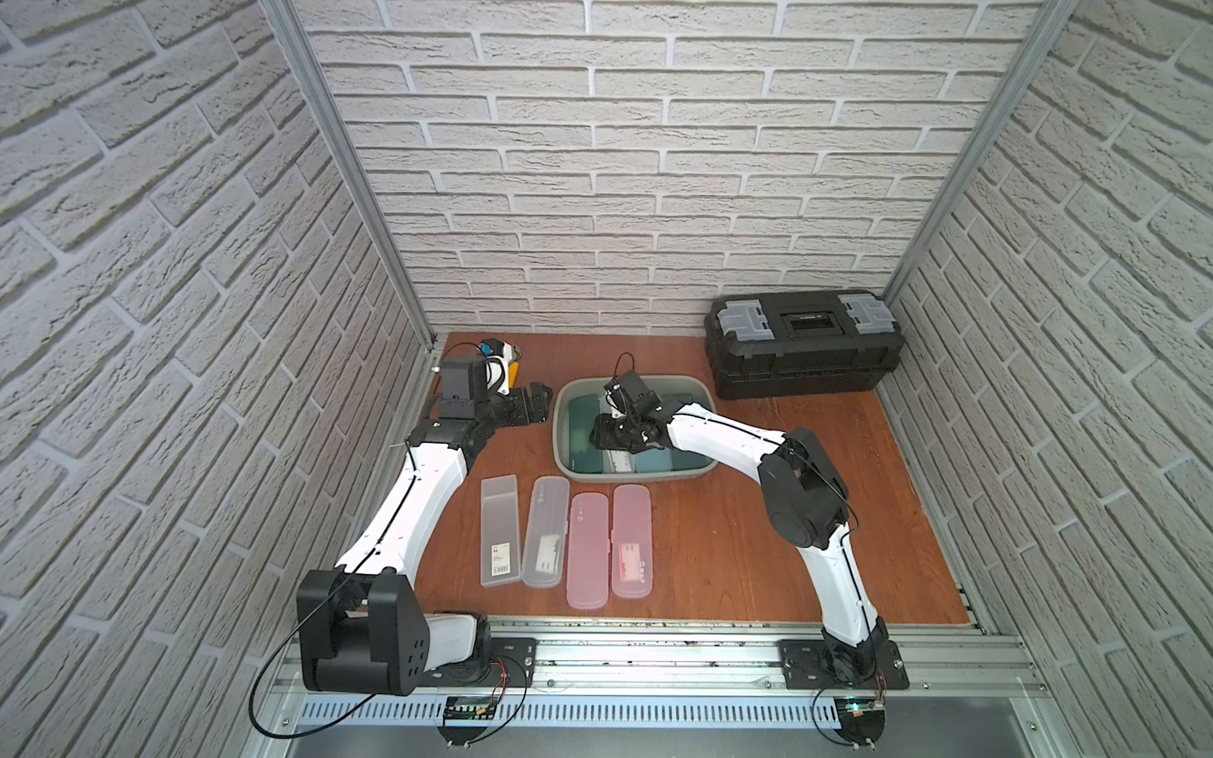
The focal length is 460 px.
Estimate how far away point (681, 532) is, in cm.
90.4
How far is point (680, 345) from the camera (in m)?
1.220
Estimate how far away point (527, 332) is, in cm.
124.5
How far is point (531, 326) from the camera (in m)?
1.244
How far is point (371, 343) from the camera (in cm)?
100.3
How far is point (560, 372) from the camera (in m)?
1.197
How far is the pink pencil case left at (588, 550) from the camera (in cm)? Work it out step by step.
Real size ≈ 22.0 cm
Edges: (588, 491), (588, 610)
Apparent size = 610 - 491 = 119 px
Distance = focal length * real size / apparent size = 460 * 22.0 / 119 = 85.0 cm
